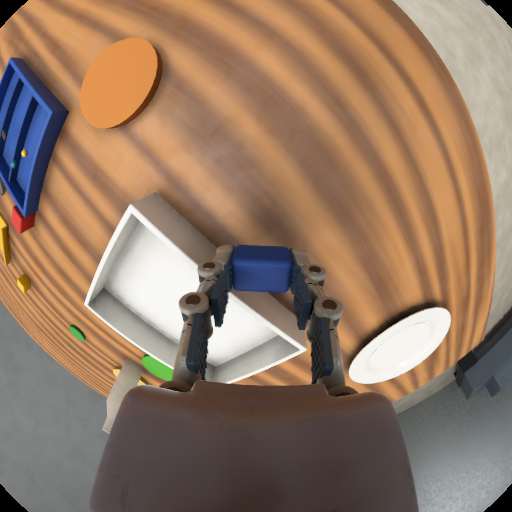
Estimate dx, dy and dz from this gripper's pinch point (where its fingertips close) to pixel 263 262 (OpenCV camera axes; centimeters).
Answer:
(0.1, -0.7, -1.0)

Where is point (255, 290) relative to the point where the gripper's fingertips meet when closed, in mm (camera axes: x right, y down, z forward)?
(-4, 12, 0)

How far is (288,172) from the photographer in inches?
6.38

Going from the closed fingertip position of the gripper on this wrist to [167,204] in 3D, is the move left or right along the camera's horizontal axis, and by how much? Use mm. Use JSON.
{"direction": "left", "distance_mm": 85}

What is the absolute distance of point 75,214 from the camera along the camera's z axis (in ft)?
0.598

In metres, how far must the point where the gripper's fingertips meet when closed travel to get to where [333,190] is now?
0.098

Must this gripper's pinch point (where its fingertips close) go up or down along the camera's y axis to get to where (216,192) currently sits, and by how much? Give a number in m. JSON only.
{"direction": "up", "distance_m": 0.067}

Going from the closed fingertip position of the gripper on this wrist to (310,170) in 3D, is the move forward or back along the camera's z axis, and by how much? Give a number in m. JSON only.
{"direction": "forward", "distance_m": 0.021}

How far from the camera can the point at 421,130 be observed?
5.05 inches

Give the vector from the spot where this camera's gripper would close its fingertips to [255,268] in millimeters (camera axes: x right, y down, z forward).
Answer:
(-4, -3, -9)

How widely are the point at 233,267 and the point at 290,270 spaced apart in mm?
37

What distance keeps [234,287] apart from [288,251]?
0.147 ft

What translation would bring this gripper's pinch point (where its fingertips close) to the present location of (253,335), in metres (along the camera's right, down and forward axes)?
(-0.007, 0.090, 0.112)

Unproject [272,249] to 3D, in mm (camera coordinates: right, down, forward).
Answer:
(11, -5, 143)

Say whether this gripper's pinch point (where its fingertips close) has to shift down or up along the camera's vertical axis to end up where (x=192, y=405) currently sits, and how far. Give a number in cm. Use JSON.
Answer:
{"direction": "down", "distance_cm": 2.5}

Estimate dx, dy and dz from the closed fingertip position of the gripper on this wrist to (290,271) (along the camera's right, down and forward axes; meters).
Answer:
(0.018, -0.001, -0.008)

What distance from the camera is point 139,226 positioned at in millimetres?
184

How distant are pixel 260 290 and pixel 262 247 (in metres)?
0.030

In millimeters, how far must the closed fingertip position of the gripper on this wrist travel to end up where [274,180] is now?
80

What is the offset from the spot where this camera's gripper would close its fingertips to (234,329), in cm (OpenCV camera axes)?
(-3.1, 8.1, 10.7)
